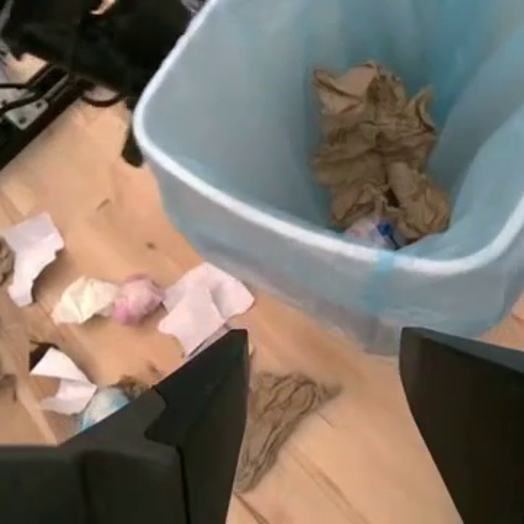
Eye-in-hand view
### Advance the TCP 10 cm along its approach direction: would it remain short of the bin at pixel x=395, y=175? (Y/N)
Y

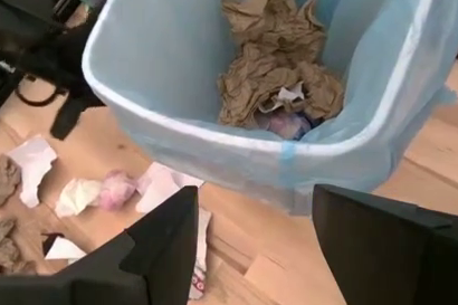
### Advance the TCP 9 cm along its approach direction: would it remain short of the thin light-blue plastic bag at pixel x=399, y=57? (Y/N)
N

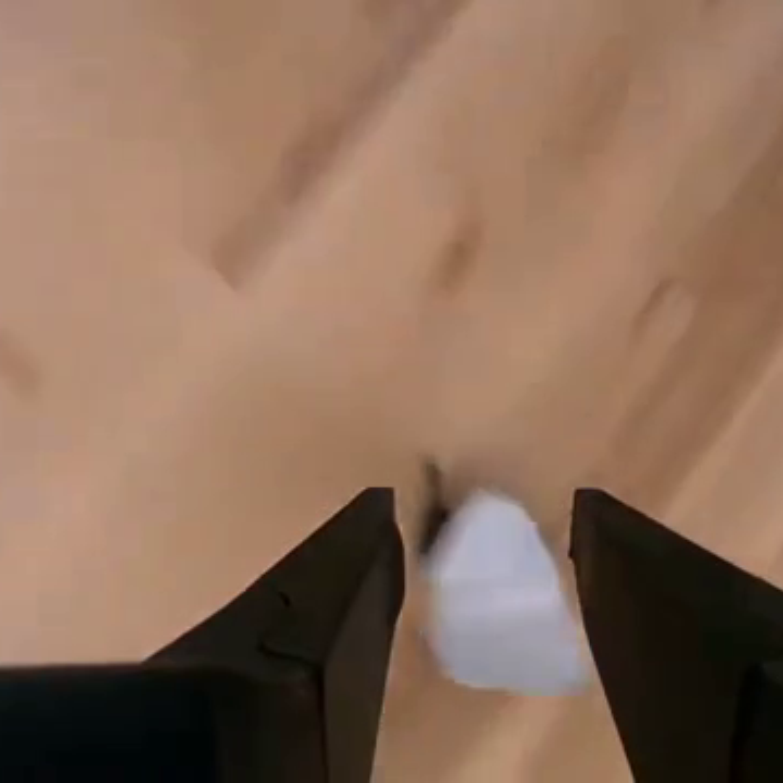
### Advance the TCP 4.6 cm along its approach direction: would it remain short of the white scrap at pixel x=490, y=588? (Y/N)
Y

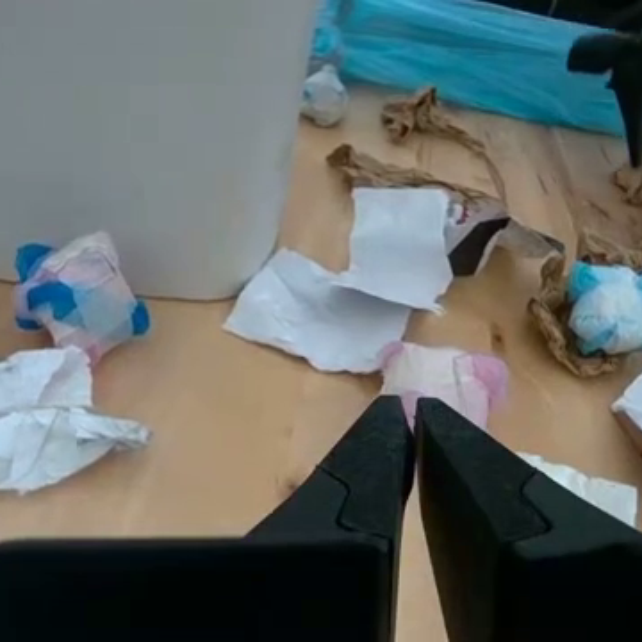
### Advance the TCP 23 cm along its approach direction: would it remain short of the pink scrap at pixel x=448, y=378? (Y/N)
N

